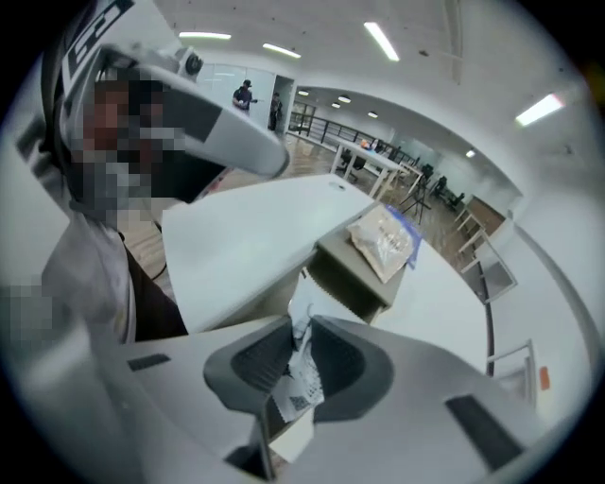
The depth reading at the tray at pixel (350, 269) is 154 mm.
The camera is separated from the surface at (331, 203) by 381 mm.
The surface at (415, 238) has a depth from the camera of 208 mm.
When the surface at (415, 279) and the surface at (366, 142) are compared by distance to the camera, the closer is the surface at (415, 279).
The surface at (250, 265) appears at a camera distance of 205 mm.
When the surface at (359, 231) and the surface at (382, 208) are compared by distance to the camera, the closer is the surface at (359, 231).
